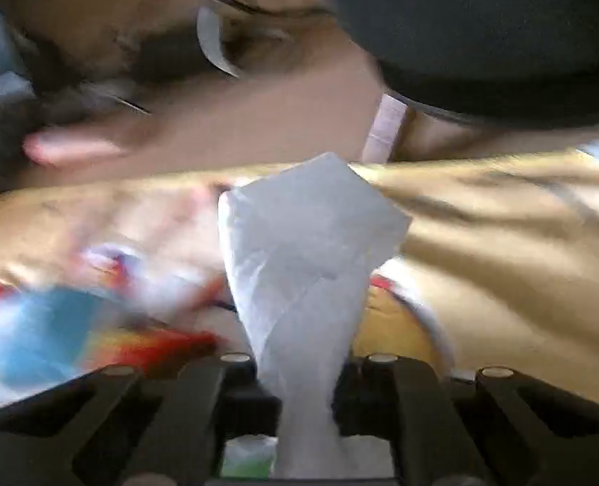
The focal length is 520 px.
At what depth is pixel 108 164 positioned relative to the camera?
0.42m

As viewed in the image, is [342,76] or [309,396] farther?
[342,76]

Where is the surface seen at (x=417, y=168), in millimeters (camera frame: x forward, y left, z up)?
(266, -61, 38)

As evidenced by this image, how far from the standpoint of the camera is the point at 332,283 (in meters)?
0.10

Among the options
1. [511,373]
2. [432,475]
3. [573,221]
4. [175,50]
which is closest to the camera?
[432,475]

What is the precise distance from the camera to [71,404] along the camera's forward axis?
0.08 meters

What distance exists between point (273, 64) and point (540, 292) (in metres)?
0.31

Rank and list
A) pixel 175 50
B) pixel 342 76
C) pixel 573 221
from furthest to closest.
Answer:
pixel 175 50 > pixel 342 76 > pixel 573 221

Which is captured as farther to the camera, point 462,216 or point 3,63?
point 3,63

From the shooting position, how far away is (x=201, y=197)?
13.20 inches

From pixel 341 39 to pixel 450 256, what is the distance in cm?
25.9

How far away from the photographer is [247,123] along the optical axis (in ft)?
1.25

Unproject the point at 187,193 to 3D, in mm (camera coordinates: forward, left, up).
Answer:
(345, 74, 33)

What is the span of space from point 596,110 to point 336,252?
0.451ft

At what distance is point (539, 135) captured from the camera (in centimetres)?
25.0

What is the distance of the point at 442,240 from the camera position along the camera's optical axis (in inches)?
9.18

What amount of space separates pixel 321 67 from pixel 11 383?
0.31 metres

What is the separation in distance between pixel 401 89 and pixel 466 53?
0.05 m

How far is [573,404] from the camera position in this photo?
74 millimetres

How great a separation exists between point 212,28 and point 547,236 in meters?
0.29

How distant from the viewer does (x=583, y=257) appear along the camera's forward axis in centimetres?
19.6

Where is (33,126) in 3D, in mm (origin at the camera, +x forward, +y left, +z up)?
(500, 283, 119)

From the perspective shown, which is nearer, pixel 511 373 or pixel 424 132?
pixel 511 373
